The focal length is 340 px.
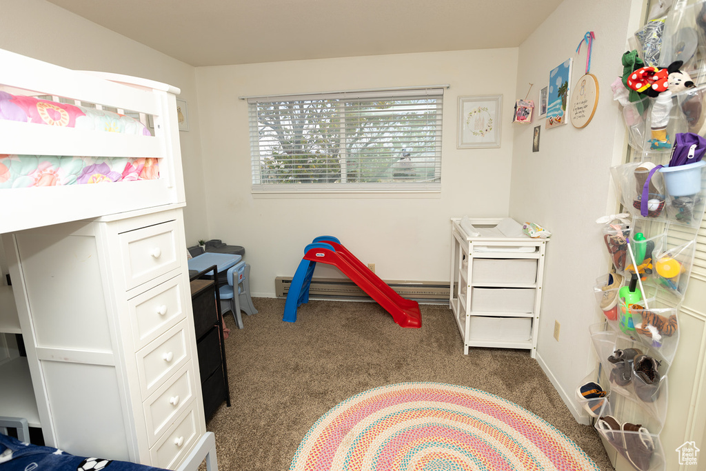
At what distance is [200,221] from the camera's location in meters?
3.48

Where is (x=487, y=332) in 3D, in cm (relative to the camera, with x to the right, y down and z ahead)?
(97, 70, 244)

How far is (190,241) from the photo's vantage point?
11.0 feet

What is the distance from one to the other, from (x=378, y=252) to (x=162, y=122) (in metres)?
2.41

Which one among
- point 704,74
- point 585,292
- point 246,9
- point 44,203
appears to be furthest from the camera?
point 246,9

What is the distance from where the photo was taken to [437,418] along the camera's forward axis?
1811mm

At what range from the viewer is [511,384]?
82.7 inches

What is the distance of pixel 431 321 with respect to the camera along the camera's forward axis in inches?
118

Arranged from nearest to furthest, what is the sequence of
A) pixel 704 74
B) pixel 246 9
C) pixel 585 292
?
pixel 704 74 → pixel 585 292 → pixel 246 9

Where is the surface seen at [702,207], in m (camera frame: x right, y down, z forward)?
(1.13, -0.09, 1.09)

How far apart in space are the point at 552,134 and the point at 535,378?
5.14 feet

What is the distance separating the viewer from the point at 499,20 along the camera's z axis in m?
2.37

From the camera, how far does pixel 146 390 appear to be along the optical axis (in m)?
1.19

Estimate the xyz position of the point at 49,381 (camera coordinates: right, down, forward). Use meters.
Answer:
(-1.08, 0.52, 1.21)

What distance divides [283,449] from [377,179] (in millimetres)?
2369

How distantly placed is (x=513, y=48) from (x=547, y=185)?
56.4 inches

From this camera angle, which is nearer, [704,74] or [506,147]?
[704,74]

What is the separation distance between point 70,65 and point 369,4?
76.4 inches

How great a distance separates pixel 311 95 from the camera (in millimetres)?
3225

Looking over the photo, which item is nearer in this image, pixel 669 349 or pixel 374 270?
pixel 669 349

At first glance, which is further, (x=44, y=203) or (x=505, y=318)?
(x=505, y=318)

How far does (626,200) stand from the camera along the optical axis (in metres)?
1.40

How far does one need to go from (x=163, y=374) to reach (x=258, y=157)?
2.54 m
